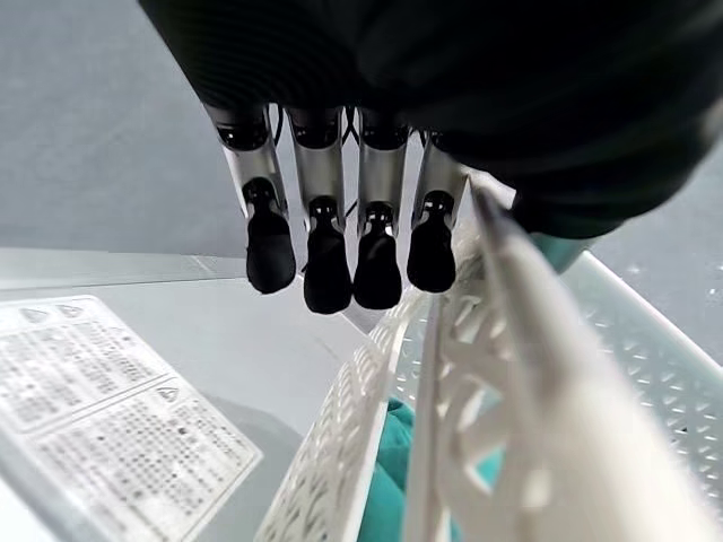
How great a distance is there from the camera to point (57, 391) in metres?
0.158

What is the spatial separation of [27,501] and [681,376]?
11.05 inches

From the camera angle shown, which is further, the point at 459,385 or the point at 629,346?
the point at 629,346

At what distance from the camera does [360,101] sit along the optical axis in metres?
0.069

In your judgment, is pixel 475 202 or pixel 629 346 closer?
pixel 475 202

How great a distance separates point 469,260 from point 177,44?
0.099 meters

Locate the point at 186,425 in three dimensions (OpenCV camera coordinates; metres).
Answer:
(-0.098, 0.071, 0.188)

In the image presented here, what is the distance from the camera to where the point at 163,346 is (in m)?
0.228

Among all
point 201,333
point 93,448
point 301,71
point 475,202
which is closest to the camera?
point 301,71

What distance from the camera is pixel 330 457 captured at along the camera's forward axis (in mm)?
138

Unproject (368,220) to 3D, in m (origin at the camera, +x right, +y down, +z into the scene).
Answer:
(0.000, -0.025, 0.124)

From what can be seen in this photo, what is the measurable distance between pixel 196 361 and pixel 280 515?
0.417ft

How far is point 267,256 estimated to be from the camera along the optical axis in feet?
0.382

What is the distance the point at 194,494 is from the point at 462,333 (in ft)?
0.466

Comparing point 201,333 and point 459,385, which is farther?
point 201,333

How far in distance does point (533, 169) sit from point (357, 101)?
3.6 cm

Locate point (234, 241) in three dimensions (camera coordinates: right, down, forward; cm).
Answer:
(-22.1, -8.4, 57.3)

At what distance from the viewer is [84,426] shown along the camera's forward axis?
15.5 cm

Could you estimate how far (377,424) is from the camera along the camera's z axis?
11.3 centimetres

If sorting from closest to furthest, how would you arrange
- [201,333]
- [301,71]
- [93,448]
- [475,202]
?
[301,71] → [475,202] → [93,448] → [201,333]

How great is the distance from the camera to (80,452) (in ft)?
0.480

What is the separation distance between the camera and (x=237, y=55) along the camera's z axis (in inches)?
2.40
